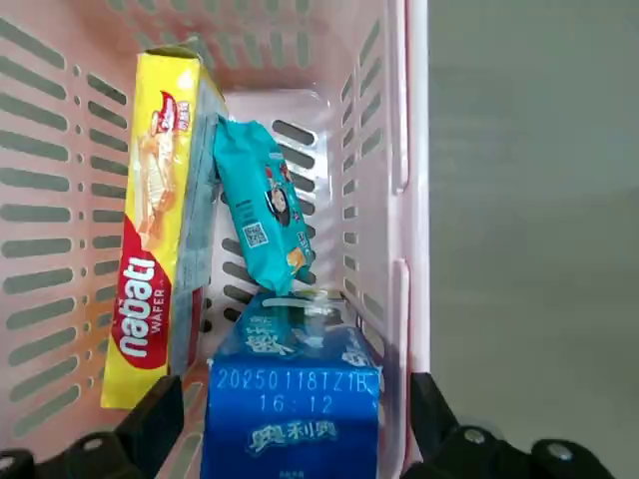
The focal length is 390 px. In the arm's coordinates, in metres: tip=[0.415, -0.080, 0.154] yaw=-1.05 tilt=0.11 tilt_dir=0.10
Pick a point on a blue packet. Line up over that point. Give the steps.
Blue packet: at (292, 394)
Going straight down, the gripper lands at: (299, 376)
Gap right in the image ≈ -0.002 m
Gap up in the image ≈ 0.004 m
Image right, in the arm's axes = (cos(yaw), sin(yaw)) = (cos(-1.05), sin(-1.05)) = (0.498, -0.867)
Image up, in the arm's axes = (-sin(yaw), cos(yaw)) = (0.867, 0.498)
Move = gap right × image right + gap up × image up = -0.002 × (0.498, -0.867) + 0.004 × (0.867, 0.498) = (0.002, 0.004) m
New position = tip + move = (0.415, -0.080) + (0.002, 0.004) = (0.417, -0.076) m
Distance to move = √(0.002² + 0.004²) = 0.004 m
Lined up already (within 0.02 m)? 0.004 < 0.02, so yes
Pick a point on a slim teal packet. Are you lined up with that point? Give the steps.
Slim teal packet: at (265, 214)
Going straight down, the gripper lands at: (299, 376)
Gap right in the image ≈ -0.024 m
Gap up in the image ≈ 0.071 m
Image right, in the arm's axes = (cos(yaw), sin(yaw)) = (cos(-1.05), sin(-1.05)) = (0.498, -0.867)
Image up, in the arm's axes = (-sin(yaw), cos(yaw)) = (0.867, 0.498)
Move = gap right × image right + gap up × image up = -0.024 × (0.498, -0.867) + 0.071 × (0.867, 0.498) = (0.050, 0.056) m
New position = tip + move = (0.415, -0.080) + (0.050, 0.056) = (0.465, -0.024) m
Distance to move = √(0.050² + 0.056²) = 0.075 m
Lined up (within 0.02 m)? 0.075 ≥ 0.02, so no
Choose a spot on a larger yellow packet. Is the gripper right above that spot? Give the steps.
Larger yellow packet: at (155, 221)
Going straight down, the gripper lands at: (299, 376)
Gap right in the image ≈ -0.077 m
Gap up in the image ≈ 0.065 m
Image right, in the arm's axes = (cos(yaw), sin(yaw)) = (cos(-1.05), sin(-1.05)) = (0.498, -0.867)
Image up, in the arm's axes = (-sin(yaw), cos(yaw)) = (0.867, 0.498)
Move = gap right × image right + gap up × image up = -0.077 × (0.498, -0.867) + 0.065 × (0.867, 0.498) = (0.018, 0.099) m
New position = tip + move = (0.415, -0.080) + (0.018, 0.099) = (0.433, 0.019) m
Distance to move = √(0.018² + 0.099²) = 0.101 m
Lined up (within 0.02 m)? 0.101 ≥ 0.02, so no
